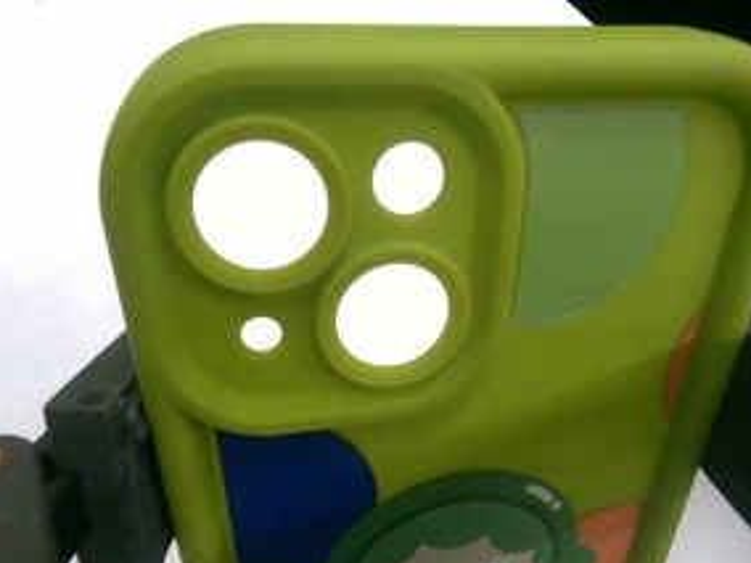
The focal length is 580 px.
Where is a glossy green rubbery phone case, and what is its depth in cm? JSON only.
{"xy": [440, 492], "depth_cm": 7.2}
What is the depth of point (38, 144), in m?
0.230
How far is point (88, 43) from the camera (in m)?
0.264
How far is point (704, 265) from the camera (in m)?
0.064
